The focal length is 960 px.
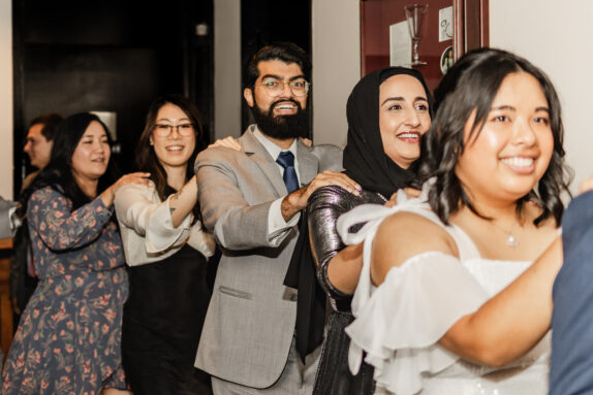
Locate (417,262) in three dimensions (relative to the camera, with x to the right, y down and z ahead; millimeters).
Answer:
(198, 106, 1586)

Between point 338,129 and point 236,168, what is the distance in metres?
1.60

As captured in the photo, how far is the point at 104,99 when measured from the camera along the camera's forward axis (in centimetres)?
632

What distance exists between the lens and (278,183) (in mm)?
3071

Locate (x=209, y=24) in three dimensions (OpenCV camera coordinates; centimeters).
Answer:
(-57, -114, 624)

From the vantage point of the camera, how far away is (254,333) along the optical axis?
2.89 metres

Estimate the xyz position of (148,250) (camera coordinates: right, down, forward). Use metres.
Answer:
(-0.53, 0.19, 3.39)

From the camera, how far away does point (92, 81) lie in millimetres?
6303

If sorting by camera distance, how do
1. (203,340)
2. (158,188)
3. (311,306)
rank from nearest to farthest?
(311,306)
(203,340)
(158,188)

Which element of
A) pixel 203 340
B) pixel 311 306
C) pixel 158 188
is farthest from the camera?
pixel 158 188

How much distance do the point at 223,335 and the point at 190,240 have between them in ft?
2.03

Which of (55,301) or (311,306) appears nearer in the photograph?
(311,306)

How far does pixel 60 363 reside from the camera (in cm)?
366

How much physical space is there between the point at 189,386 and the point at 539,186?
1.93 m

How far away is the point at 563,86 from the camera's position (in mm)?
3055

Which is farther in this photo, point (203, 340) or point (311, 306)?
point (203, 340)

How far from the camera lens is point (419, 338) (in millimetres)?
1577

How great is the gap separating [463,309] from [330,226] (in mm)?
654

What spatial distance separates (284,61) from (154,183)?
82 centimetres

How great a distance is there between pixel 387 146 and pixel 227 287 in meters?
0.78

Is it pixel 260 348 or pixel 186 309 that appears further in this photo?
pixel 186 309

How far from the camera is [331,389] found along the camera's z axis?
2.10 metres

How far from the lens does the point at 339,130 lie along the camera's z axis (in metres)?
4.56
